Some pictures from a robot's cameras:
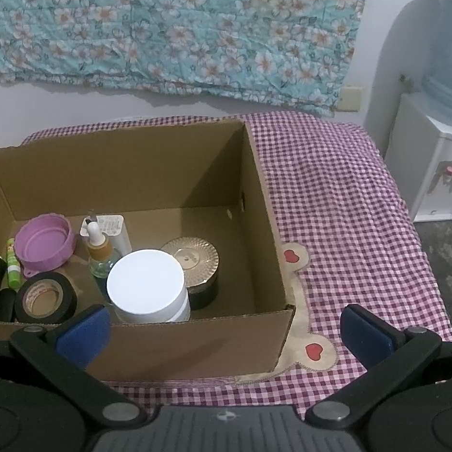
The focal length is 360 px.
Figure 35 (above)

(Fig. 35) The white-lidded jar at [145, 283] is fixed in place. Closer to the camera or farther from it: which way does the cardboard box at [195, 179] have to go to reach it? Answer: closer
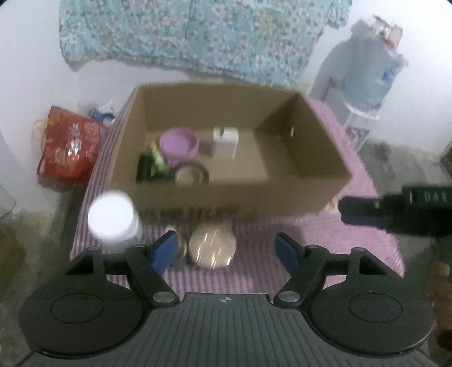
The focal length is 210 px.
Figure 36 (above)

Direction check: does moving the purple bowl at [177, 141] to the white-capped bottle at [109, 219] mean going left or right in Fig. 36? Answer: left
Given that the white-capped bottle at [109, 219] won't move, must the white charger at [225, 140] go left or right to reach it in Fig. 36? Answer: left
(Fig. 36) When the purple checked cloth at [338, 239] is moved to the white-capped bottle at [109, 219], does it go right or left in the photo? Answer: left
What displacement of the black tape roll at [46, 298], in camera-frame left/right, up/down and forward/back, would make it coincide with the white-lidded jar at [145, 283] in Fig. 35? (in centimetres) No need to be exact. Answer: 12 cm right, 3 cm up, 9 cm back
